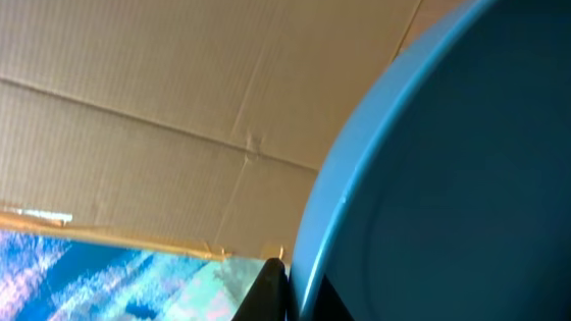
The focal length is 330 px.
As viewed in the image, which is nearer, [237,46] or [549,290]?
[549,290]

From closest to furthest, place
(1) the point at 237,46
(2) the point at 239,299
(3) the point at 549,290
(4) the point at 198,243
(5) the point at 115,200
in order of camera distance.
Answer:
(3) the point at 549,290 < (1) the point at 237,46 < (5) the point at 115,200 < (4) the point at 198,243 < (2) the point at 239,299

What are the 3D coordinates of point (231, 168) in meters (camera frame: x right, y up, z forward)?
(-0.093, -0.014, 0.580)

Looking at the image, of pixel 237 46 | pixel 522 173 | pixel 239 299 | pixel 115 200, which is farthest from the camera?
pixel 239 299

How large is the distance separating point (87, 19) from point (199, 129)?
0.210 meters

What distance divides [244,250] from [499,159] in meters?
0.594

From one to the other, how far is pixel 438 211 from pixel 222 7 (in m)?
0.460

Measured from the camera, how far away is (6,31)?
0.423m

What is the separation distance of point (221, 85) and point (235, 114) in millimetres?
52

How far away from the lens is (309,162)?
61.6cm

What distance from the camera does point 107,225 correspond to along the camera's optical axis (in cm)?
55.9

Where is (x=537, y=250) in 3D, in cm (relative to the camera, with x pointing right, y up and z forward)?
(10.1, -3.6, 12.9)

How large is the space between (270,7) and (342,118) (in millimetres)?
223

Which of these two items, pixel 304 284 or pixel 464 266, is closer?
pixel 304 284

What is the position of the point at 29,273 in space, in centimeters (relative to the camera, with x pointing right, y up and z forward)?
(-43.0, -19.0, 55.9)

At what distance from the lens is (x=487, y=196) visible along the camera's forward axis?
115mm

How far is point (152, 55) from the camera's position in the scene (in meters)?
0.479

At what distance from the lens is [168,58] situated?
486mm

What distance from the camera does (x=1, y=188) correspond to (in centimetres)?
49.5

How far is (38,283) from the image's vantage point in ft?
1.872

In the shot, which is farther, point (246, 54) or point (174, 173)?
point (174, 173)

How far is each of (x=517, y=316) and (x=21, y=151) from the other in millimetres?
595

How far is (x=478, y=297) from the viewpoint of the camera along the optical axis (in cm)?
12.8
